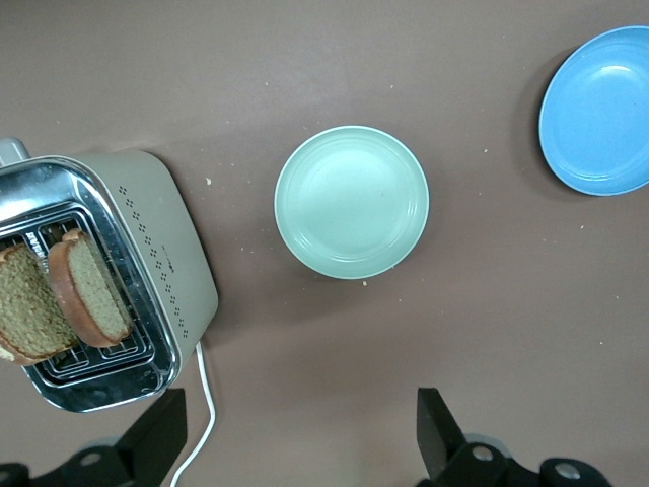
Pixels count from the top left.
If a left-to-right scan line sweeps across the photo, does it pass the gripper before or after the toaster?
after
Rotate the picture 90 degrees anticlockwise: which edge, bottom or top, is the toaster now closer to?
bottom
